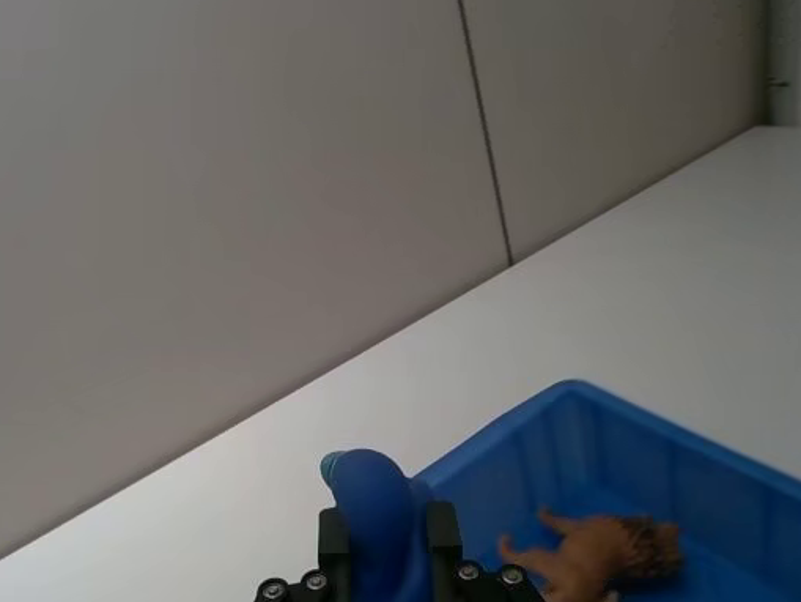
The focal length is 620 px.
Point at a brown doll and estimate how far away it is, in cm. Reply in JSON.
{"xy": [605, 550], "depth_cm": 29.2}
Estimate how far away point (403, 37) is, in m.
0.526
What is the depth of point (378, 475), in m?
0.167
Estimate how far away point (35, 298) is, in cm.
43.7
